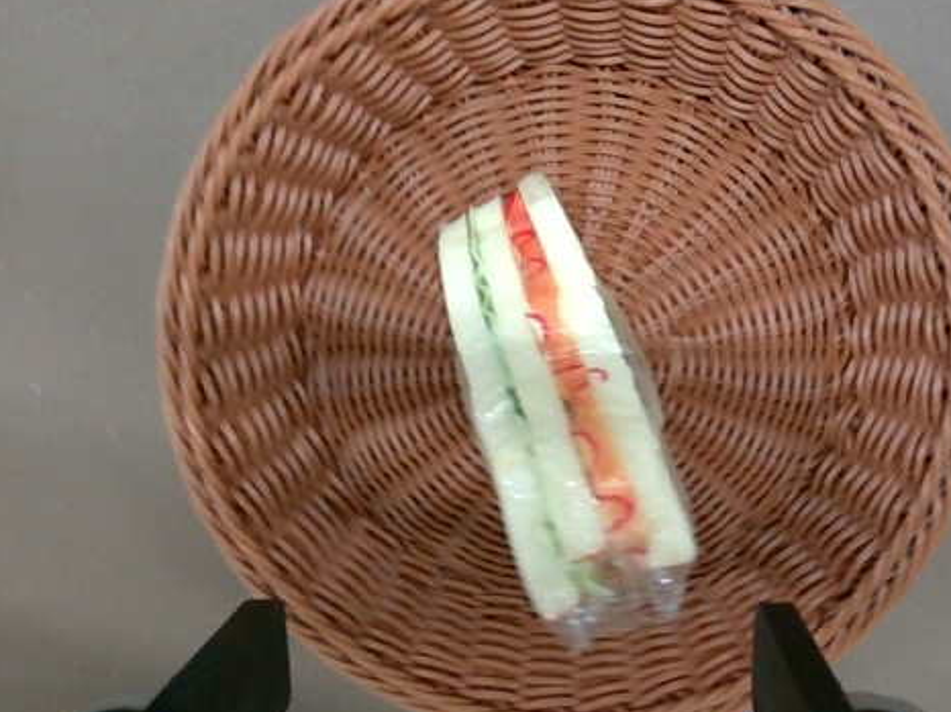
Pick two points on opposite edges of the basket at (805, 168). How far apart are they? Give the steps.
Physical size ≈ 28.9 cm
Opposite edges: (218, 537), (936, 125)
Apparent size = sqrt((936 - 218)^2 + (537 - 125)^2) = 828 px
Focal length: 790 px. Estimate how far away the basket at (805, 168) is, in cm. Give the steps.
Distance = focal length * physical size / apparent size = 790 * 28.9 / 828 = 27.6 cm
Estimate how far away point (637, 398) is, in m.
0.225
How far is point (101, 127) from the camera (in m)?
0.316
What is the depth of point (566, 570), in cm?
21.4
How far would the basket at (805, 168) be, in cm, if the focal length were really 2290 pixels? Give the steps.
Distance = focal length * physical size / apparent size = 2290 * 28.9 / 828 = 79.9 cm
